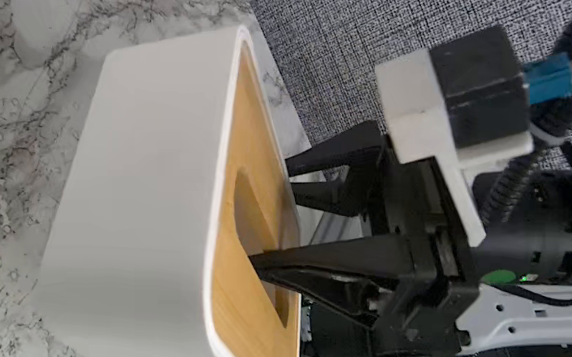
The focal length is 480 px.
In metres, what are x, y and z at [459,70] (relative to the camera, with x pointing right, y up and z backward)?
(0.054, 0.034, -0.186)

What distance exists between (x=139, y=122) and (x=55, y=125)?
17.8 centimetres

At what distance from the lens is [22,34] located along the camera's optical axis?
0.965 ft

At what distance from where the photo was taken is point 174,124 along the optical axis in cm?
16.1

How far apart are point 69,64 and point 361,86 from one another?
50.4cm

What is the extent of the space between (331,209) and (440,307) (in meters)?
0.076

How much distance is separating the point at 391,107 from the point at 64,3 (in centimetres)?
27.3

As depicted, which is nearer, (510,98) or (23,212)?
(510,98)

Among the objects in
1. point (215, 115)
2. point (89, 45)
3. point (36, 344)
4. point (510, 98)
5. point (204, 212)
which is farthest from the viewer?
point (89, 45)

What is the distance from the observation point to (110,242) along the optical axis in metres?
0.136

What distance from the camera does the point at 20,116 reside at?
278mm

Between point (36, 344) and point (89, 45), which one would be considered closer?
point (36, 344)

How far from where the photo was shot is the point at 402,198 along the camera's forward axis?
0.248m

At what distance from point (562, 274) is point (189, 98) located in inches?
8.32

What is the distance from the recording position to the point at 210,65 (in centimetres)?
17.7

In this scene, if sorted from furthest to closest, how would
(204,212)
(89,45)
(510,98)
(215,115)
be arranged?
1. (89,45)
2. (510,98)
3. (215,115)
4. (204,212)

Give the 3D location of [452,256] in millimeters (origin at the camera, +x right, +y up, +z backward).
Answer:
(67, -32, -238)

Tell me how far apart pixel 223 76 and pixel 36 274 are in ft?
0.591

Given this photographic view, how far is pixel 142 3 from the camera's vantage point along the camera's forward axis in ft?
1.433

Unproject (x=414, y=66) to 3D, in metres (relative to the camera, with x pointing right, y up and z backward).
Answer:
(0.042, 0.038, -0.192)

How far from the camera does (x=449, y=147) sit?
20.1cm

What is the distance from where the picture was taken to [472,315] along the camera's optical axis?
1.548ft

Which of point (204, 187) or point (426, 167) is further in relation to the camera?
point (426, 167)
